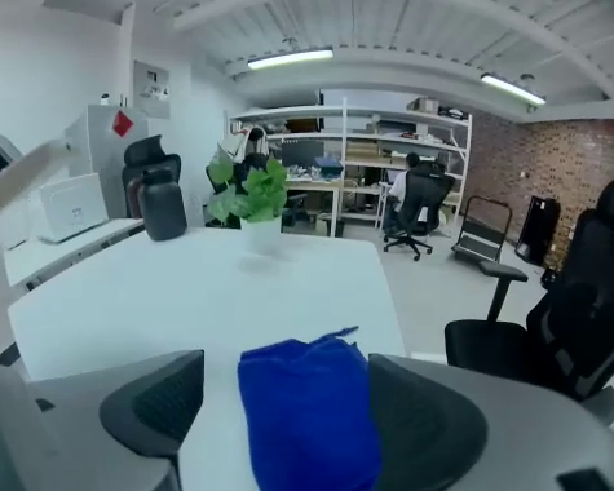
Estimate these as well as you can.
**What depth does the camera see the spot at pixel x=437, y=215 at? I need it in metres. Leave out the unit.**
1.98

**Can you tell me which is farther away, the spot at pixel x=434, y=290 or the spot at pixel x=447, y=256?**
spot at pixel x=447, y=256

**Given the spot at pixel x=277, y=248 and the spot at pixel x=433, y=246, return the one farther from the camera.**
spot at pixel x=433, y=246

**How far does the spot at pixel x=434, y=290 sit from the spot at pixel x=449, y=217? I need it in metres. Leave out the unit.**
2.19

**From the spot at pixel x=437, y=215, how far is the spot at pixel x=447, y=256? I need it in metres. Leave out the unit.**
0.68

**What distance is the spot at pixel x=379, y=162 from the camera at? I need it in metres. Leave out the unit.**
2.81

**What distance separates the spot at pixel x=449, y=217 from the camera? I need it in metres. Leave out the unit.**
3.12

